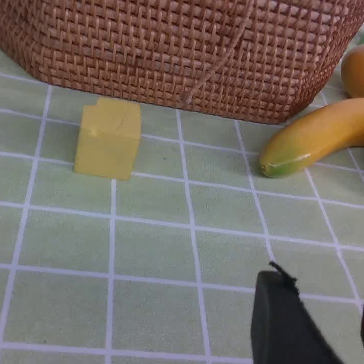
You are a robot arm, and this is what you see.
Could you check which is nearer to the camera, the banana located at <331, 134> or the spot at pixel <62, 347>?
The spot at pixel <62, 347>, it seems.

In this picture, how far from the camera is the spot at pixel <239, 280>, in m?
Roughly 0.261m from the viewpoint.

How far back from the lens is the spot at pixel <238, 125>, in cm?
Its depth is about 35.2cm.

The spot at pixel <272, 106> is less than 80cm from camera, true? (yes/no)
yes

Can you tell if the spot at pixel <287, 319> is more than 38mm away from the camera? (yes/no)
yes

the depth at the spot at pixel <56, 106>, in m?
I'd estimate 0.314m.

